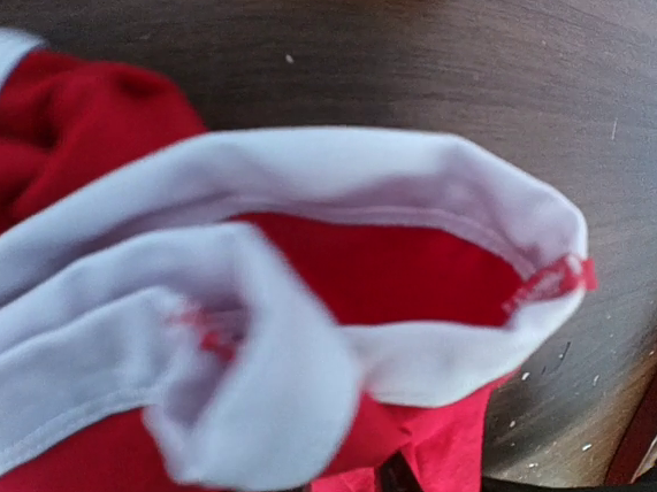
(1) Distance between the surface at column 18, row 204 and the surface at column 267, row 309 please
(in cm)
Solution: 5.8 centimeters
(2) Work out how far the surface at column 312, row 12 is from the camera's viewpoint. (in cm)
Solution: 7.3 centimeters
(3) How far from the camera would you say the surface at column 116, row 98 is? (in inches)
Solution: 2.5 inches
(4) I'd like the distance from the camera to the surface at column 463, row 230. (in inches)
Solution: 3.8 inches
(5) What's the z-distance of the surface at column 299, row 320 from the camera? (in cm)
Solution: 7.6 centimeters
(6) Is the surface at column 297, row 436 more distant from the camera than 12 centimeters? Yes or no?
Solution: no
